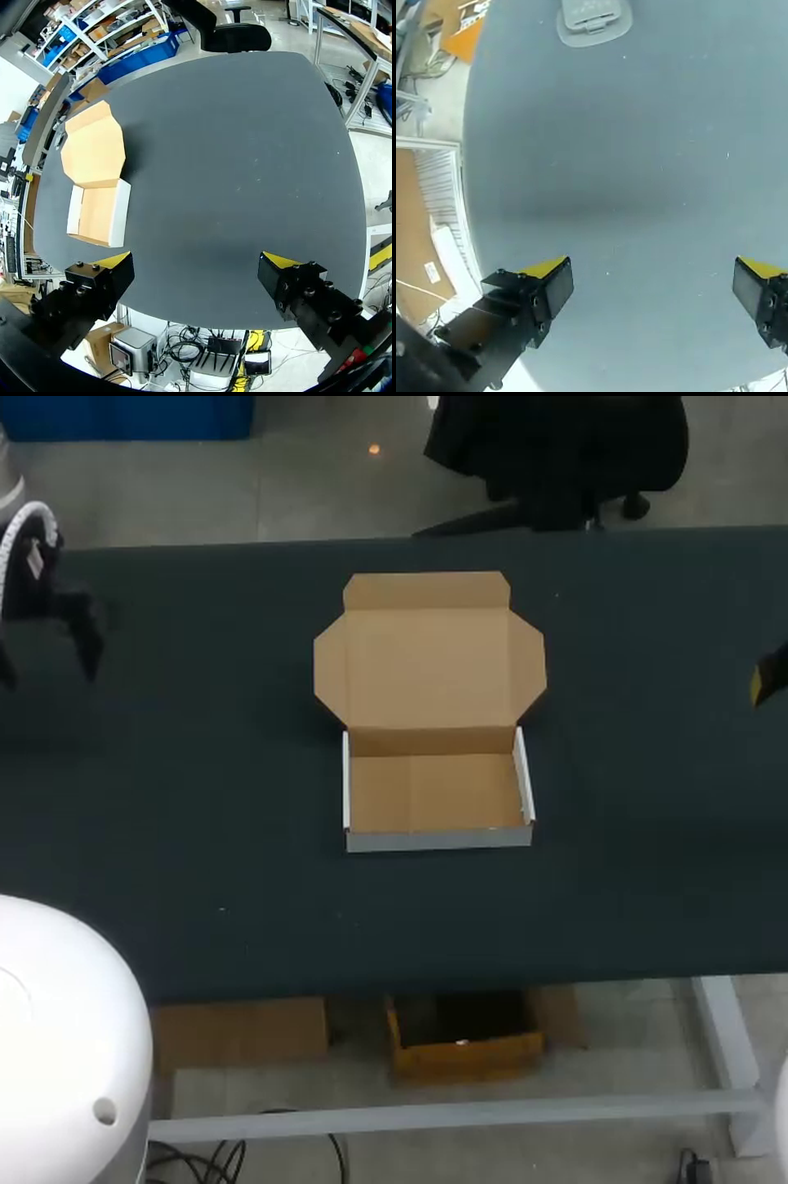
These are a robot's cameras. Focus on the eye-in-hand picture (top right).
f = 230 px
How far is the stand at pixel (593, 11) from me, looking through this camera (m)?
0.178 metres
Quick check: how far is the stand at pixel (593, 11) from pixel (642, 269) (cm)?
27.2 centimetres
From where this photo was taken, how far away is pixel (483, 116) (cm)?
23.2 centimetres
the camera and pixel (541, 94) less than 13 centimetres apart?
No
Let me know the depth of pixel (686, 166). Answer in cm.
20.0 centimetres
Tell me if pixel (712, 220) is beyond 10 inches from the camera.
No
